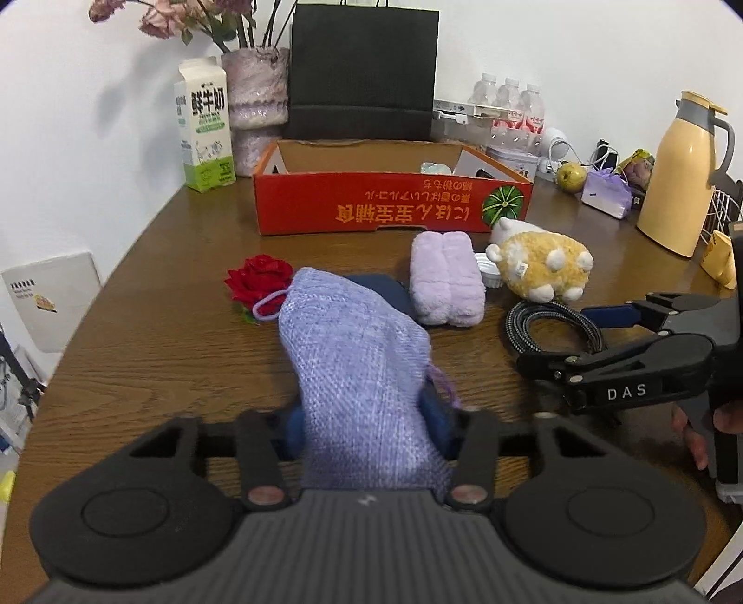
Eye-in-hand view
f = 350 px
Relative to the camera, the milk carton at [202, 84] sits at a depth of 413 mm.
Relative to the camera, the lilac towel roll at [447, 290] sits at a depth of 237 mm.
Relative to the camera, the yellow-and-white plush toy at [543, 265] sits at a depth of 243 mm.
